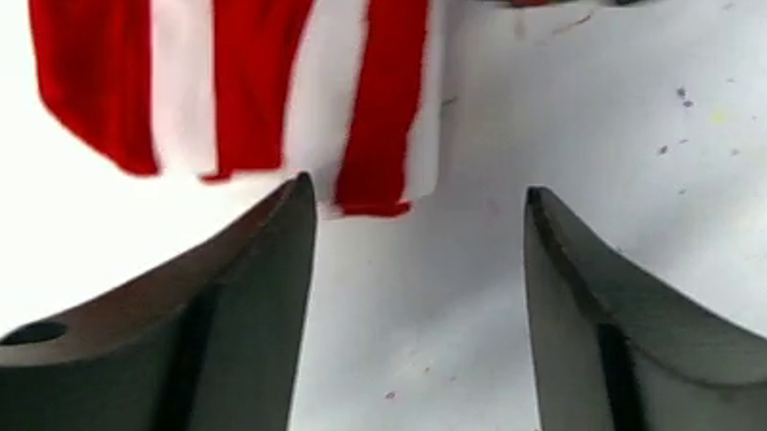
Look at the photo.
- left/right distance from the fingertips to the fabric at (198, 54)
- Looks like 5.9 cm to the left.
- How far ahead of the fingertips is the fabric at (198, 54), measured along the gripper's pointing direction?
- Approximately 5.1 cm.
